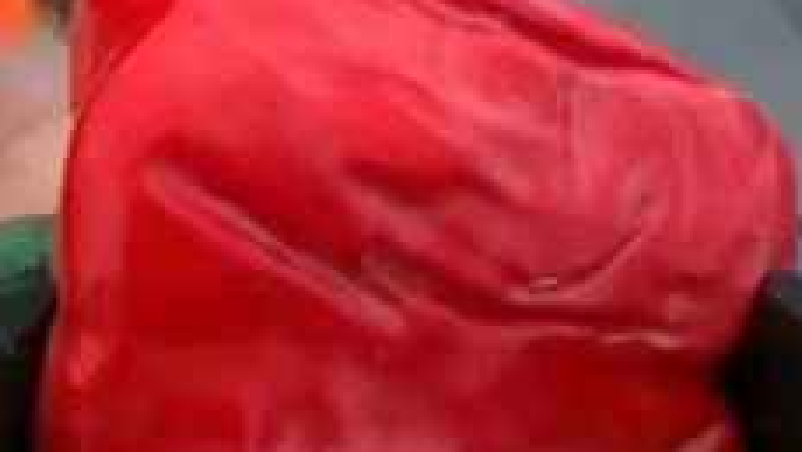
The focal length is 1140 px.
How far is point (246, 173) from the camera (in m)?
0.077
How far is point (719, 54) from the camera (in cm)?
188.0
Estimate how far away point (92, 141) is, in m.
0.079
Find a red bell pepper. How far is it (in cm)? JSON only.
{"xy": [404, 327], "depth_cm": 7.7}
